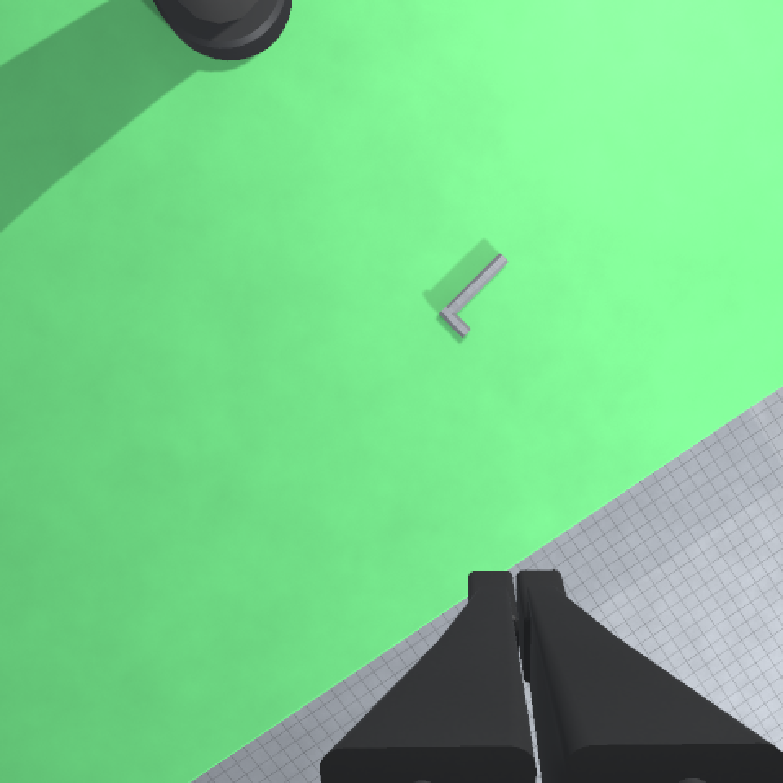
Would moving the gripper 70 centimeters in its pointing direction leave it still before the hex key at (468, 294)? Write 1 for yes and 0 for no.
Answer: 0
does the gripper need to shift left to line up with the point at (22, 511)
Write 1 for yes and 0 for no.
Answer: 1
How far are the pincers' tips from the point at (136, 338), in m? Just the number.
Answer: 0.379
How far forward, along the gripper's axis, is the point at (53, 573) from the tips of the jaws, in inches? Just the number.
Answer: 9.8
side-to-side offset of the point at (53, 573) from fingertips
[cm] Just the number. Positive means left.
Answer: 31.2
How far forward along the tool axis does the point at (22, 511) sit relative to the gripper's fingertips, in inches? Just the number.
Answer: 10.1
